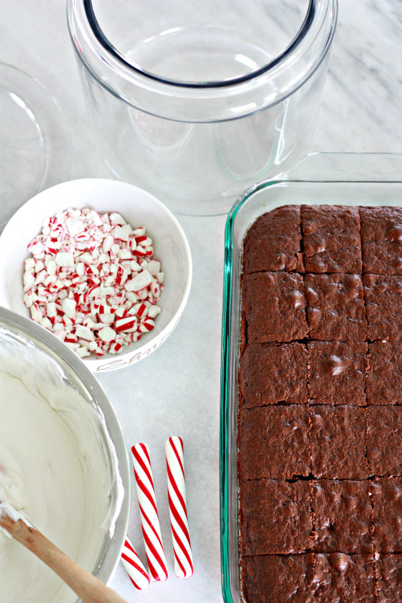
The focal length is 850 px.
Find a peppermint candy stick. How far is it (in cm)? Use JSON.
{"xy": [178, 506], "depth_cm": 60.2}
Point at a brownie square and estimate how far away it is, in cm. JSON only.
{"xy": [275, 517], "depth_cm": 56.2}
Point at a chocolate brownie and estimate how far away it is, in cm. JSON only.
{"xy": [273, 442], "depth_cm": 57.5}
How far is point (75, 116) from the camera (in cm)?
68.5
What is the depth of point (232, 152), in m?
0.643
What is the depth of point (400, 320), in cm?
59.9
